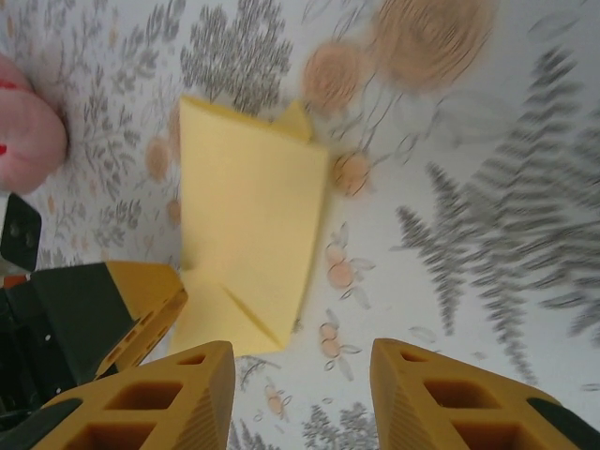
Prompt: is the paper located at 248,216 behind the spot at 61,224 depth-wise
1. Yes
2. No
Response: 2

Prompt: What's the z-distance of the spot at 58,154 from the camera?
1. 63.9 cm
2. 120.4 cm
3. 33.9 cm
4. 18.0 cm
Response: 3

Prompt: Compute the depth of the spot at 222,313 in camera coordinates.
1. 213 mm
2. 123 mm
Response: 1

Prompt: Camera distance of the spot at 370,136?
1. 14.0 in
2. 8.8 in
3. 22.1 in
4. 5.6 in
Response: 4

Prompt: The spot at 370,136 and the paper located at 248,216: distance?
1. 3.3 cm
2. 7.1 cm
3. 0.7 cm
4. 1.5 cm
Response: 2

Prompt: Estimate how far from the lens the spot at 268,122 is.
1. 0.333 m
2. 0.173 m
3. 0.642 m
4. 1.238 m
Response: 2

